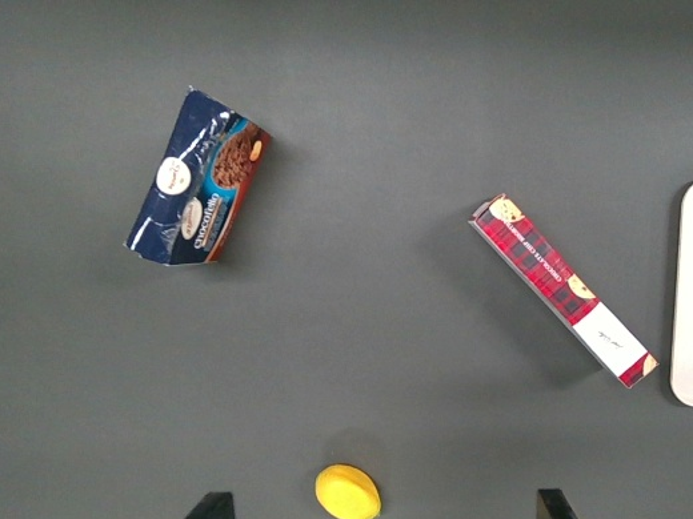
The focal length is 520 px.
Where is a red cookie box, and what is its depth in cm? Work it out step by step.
Position in the image: (563, 290)
Edges: (483, 204), (645, 376)
Size in the image = sqrt((645 - 483)**2 + (376 - 204)**2) = 236 px
Actual size ~ 24.9 cm
Depth = focal length * actual size / size in the image = 520 * 24.9 / 236 = 54.9 cm
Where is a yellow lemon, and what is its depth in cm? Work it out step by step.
Position in the image: (348, 494)
Edges: (327, 513), (371, 475)
Size in the image = sqrt((371 - 327)**2 + (513 - 475)**2) = 58 px
Actual size ~ 6.8 cm
Depth = focal length * actual size / size in the image = 520 * 6.8 / 58 = 61.0 cm
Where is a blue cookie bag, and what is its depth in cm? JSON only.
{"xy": [192, 178], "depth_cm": 46.7}
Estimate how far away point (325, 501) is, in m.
0.608
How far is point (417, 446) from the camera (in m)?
0.626
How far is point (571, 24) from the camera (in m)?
0.542
